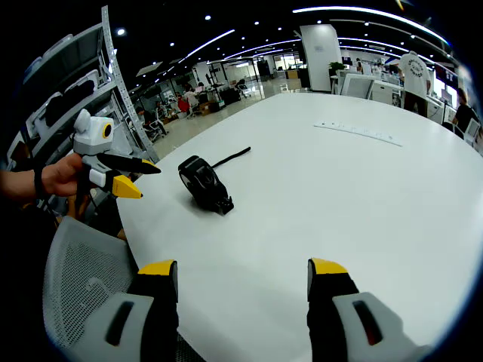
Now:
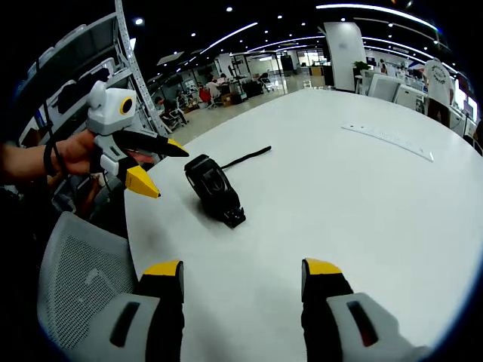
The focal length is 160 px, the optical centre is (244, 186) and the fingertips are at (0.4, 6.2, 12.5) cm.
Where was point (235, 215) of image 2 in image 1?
[224, 204]
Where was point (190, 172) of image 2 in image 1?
[184, 170]
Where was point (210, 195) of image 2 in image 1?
[203, 188]
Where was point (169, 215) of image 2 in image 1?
[163, 211]
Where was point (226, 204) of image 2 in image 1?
[216, 196]
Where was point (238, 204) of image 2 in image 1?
[226, 195]
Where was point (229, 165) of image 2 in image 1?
[214, 166]
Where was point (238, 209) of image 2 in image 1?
[227, 198]
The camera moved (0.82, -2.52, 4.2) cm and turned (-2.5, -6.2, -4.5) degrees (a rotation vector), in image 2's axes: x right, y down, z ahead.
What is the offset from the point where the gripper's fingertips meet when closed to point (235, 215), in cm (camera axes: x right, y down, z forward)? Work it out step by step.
In image 1: (224, 204)
Lens distortion: small
Without the rotation = (224, 204) rotated by (2.5, 6.2, 4.5) degrees = (240, 196)
Parallax in y = 196 - 215 = -19 px
Pixels from centre = 196 - 186 = 10 px
Depth = (focal length * move down - pixels from centre * move ahead) / parallax = (160 * (-2.52) - 10 * 4.2) / (-19) = (-403.2 - 42) / (-19) = -445.2 / (-19) = 23.4 cm
Right of the camera = (x - centre x) * depth / focal length = (235 - 244) * 23.4 / 160 = -1.3 cm
Down from the camera = (y - centre y) * depth / focal length = (215 - 186) * 23.4 / 160 = 4.2 cm
Offset = (right, down, depth) - fingertips = (-1.3, 4.2, 23.4) - (0.4, 6.2, 12.5) = (-1.7, -2.0, 10.9) cm
Is that point where the fingertips would close? no
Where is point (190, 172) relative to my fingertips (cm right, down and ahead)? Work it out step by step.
In image 1: (184, 170)
Lens distortion: small
Without the rotation = (184, 170) rotated by (2.5, 6.2, 4.5) degrees = (204, 160)
Parallax in x = 204 - 190 = 14 px
Pixels from centre = 204 - 244 = -40 px
Depth = (focal length * move right - pixels from centre * move ahead) / parallax = (160 * 0.82 - (-40) * 4.2) / 14 = (131.2 - (-168)) / 14 = 299.2 / 14 = 21.4 cm
Right of the camera: about -7.5 cm
Down from the camera: about -2.0 cm
Offset = (right, down, depth) - fingertips = (-7.5, -2.0, 21.4) - (0.4, 6.2, 12.5) = (-7.9, -8.2, 8.9) cm
Is that point where the fingertips would close? no
